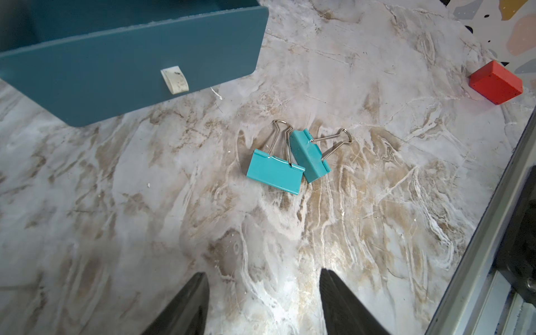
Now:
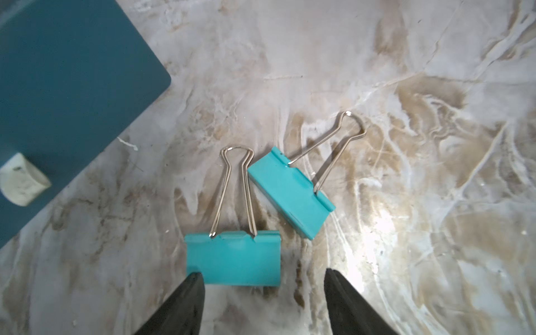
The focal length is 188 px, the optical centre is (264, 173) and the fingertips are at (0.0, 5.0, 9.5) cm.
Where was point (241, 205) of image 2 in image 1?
[278, 153]
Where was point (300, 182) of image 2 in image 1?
[316, 152]
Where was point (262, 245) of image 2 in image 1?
[293, 170]
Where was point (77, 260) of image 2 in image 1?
[162, 147]
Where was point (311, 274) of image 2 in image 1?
[308, 205]
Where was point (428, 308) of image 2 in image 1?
[365, 242]
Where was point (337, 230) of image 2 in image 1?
[327, 186]
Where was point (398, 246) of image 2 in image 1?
[356, 206]
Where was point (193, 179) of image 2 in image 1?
[253, 129]
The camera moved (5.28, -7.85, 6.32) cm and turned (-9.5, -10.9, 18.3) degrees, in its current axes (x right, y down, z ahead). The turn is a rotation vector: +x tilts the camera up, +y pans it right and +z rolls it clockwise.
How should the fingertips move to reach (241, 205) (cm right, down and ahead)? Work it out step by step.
Match in image 1: (278, 153)
Lens distortion: small
Corrected for the turn = (278, 153) rotated by (9.5, 10.9, -18.3) degrees = (303, 110)
Shift in y = 110 - 205 = -95 px
Pixels from centre = 110 - 173 = -63 px
Depth = (focal length * move down - pixels from centre * move ahead) / shift = (188 * (-7.85) - (-63) * 6.32) / (-95) = (-1475.8 - (-398.16)) / (-95) = -1077.64 / (-95) = 11.3 cm
Right of the camera = (x - centre x) * depth / focal length = (241 - 264) * 11.3 / 188 = -1.4 cm
Down from the camera = (y - centre y) * depth / focal length = (205 - 173) * 11.3 / 188 = 1.9 cm
Offset = (right, down, depth) - fingertips = (-1.4, 1.9, 11.3) - (0.0, 5.0, 9.5) = (-1.4, -3.1, 1.8) cm
Would closing now pinch that exact spot? no
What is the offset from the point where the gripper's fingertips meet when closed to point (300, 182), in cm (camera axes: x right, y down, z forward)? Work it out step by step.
Match in image 1: (316, 152)
Lens distortion: small
Corrected for the turn = (316, 152) rotated by (9.5, 10.9, -18.3) degrees = (344, 94)
Shift in y = 94 - 182 = -88 px
Pixels from centre = 94 - 173 = -79 px
Depth = (focal length * move down - pixels from centre * move ahead) / shift = (188 * (-7.85) - (-79) * 6.32) / (-88) = (-1475.8 - (-499.28)) / (-88) = -976.52 / (-88) = 11.1 cm
Right of the camera = (x - centre x) * depth / focal length = (300 - 264) * 11.1 / 188 = 2.1 cm
Down from the camera = (y - centre y) * depth / focal length = (182 - 173) * 11.1 / 188 = 0.5 cm
Offset = (right, down, depth) - fingertips = (2.1, 0.5, 11.1) - (0.0, 5.0, 9.5) = (2.1, -4.5, 1.6) cm
Would closing now pinch that exact spot? no
